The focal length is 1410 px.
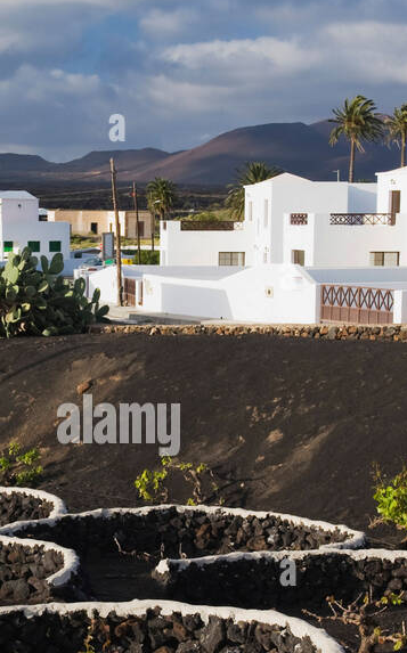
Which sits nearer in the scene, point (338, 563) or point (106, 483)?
point (338, 563)

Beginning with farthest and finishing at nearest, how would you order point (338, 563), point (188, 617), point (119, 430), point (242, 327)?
1. point (242, 327)
2. point (119, 430)
3. point (338, 563)
4. point (188, 617)

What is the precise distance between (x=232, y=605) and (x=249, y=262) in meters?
45.7

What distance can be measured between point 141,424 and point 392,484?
4.60 m

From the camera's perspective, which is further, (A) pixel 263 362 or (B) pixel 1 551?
(A) pixel 263 362

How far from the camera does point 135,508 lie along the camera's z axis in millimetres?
15179

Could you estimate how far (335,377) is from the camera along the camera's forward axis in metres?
19.5

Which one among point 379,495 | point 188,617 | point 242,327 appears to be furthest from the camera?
point 242,327

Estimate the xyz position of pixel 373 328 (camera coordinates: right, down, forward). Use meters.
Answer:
(3.12, 0.06, 26.32)

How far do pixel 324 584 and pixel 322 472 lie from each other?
4.29m

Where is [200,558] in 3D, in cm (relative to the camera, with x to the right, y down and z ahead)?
(-3, 211, 1273)

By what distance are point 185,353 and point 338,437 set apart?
4226 mm

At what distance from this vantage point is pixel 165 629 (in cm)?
1024

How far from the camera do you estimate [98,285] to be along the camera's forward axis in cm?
5154

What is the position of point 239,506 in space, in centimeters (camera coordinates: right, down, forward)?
(44, 215, 1683)

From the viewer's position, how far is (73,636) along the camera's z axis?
10281 mm

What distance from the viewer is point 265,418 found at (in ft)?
61.9

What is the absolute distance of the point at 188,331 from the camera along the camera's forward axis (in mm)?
24930

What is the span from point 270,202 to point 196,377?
1497 inches

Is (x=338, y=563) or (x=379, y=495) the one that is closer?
(x=338, y=563)

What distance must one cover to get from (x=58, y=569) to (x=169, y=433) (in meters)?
6.24

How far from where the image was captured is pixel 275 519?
14.9m

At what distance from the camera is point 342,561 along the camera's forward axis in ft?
42.4
